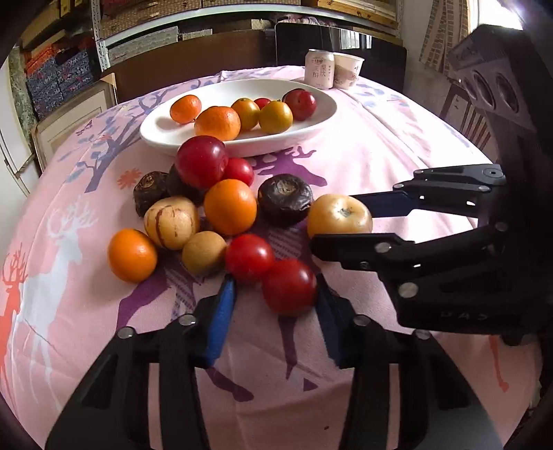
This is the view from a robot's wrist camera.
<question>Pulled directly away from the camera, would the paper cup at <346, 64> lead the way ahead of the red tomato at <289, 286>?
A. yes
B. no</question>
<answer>A. yes</answer>
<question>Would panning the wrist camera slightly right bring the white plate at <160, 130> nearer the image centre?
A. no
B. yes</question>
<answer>A. no</answer>
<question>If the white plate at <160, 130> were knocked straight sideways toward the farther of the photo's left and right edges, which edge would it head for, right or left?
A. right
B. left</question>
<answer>A. right</answer>
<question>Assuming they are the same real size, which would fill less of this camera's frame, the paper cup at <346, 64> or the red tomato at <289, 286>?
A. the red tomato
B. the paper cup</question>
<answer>B. the paper cup</answer>
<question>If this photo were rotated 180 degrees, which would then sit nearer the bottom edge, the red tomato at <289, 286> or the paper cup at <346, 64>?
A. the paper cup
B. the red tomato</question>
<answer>A. the paper cup</answer>
